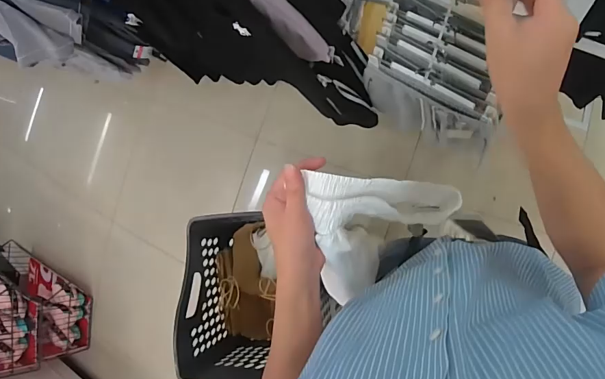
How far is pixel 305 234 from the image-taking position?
440 mm

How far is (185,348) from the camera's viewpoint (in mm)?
1078

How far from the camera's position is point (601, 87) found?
2.359ft

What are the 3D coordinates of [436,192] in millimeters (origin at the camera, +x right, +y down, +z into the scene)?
(188, 6, 572)

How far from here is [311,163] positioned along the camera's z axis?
45.7 centimetres

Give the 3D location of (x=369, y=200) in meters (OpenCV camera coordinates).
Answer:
(0.079, 0.014, 0.497)

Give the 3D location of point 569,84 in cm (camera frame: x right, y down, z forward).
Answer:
(61.6, -23.3, 81.3)

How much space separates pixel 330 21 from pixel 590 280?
65.2cm

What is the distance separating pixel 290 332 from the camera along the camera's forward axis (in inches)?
18.02

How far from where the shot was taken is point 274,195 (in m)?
0.447

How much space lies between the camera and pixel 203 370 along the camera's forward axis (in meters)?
1.054

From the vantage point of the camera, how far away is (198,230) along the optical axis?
1191 mm

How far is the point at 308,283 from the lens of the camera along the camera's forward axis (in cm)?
45.2
